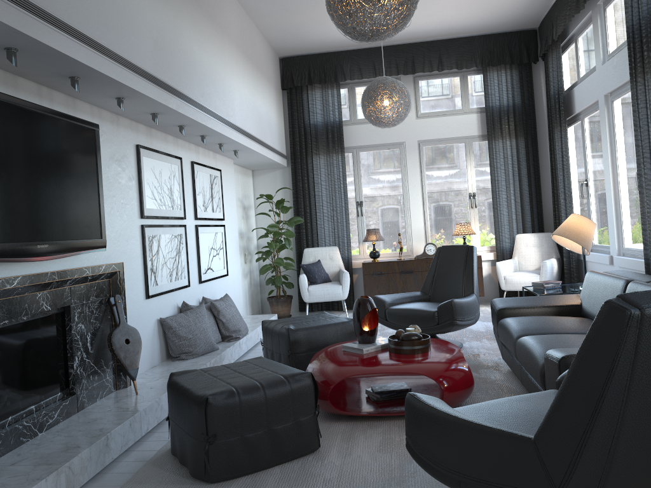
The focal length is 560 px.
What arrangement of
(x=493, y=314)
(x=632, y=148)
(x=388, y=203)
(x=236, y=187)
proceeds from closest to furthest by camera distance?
(x=493, y=314), (x=632, y=148), (x=236, y=187), (x=388, y=203)

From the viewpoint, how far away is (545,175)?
6.95 m

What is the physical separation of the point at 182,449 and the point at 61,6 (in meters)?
2.05

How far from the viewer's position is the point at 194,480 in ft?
7.89

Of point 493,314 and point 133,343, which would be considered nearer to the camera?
point 133,343

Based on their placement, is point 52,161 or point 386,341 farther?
point 386,341

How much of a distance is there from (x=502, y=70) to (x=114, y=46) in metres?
5.24

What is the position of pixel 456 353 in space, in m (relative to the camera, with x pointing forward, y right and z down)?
(3.19, 0.74, 0.75)

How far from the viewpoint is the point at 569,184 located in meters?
6.07

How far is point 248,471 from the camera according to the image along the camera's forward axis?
241 cm

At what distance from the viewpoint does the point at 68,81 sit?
115 inches

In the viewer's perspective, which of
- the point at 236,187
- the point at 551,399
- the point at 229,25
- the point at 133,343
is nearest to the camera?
the point at 551,399

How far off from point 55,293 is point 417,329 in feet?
6.47

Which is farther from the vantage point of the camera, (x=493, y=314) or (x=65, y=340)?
(x=493, y=314)

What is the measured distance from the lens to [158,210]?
13.8ft

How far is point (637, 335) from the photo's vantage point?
52.9 inches

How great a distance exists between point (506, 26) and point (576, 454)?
6.24 m

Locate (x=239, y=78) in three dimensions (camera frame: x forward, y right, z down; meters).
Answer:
(5.33, -0.81, -1.35)

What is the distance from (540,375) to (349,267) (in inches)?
177

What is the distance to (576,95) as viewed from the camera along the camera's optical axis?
5.92 meters

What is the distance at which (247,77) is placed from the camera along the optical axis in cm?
564

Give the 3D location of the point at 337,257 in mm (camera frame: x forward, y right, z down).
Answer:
(7027, 155, 444)

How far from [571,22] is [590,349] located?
549 centimetres
